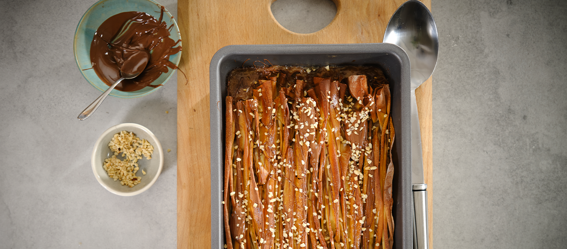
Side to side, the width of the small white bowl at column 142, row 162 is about 9 centimeters.
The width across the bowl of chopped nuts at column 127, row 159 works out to 9 centimeters.
